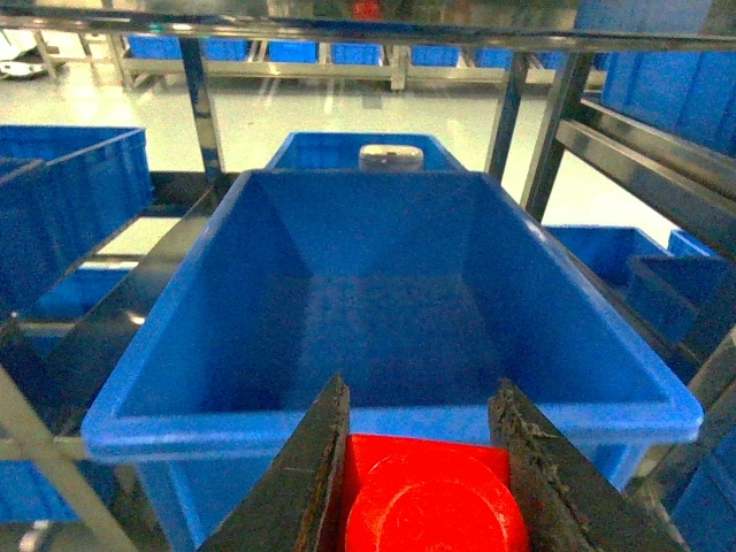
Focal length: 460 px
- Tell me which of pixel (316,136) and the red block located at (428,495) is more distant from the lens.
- Ranking pixel (316,136) and the red block located at (428,495) by depth, the farther comes out as pixel (316,136).
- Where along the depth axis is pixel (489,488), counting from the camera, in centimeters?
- The depth of pixel (489,488) is 7.6 centimeters.
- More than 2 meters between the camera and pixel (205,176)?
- Nope
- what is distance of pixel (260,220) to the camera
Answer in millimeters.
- Looking through the camera, pixel (260,220) is about 642 millimeters away.
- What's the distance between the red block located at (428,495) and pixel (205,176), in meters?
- A string stretched from the red block located at (428,495) to pixel (205,176) would measure 1.099 meters.
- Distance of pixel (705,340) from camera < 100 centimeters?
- Yep
